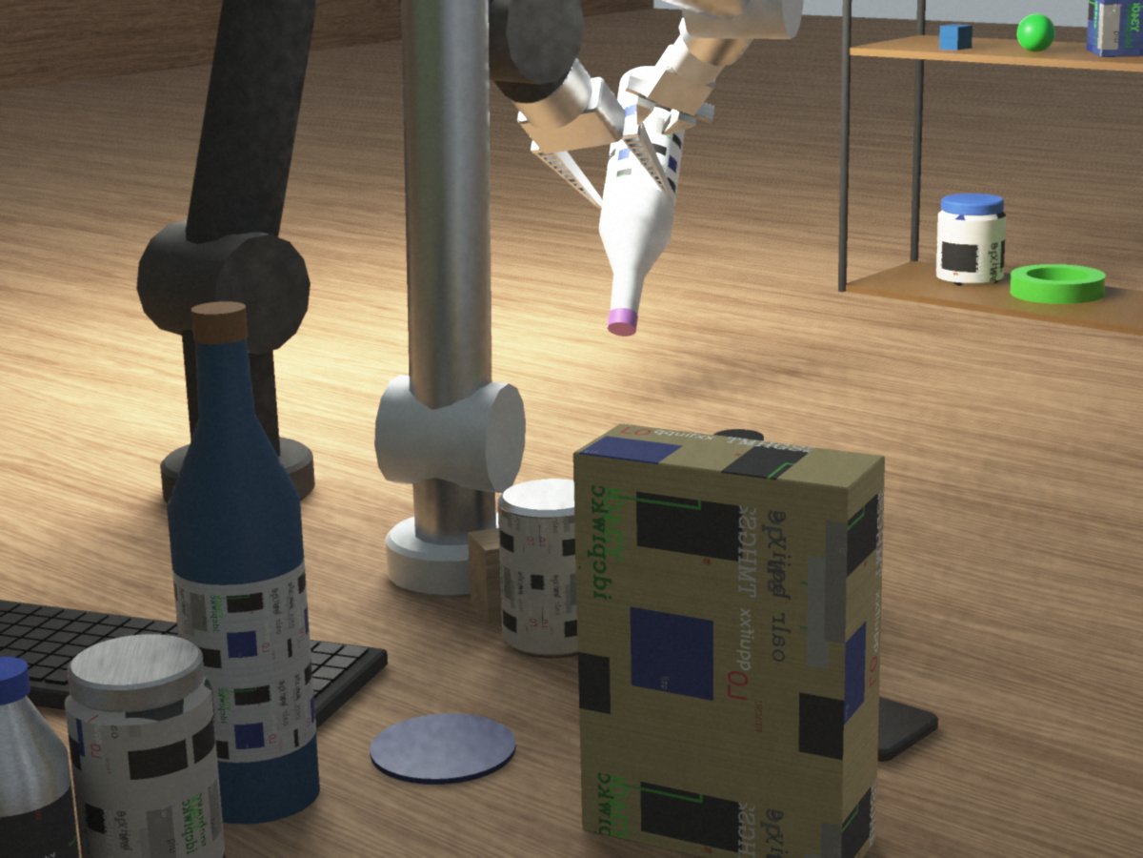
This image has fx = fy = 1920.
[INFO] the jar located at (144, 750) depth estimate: 3.2 feet.
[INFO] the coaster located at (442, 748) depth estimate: 4.0 feet.
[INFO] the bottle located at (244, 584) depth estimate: 3.6 feet.
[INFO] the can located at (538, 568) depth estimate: 4.3 feet.
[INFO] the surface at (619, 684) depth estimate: 3.5 feet.
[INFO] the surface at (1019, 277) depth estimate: 7.6 feet.
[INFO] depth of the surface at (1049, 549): 5.0 feet.
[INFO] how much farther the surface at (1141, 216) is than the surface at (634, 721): 5.8 feet.
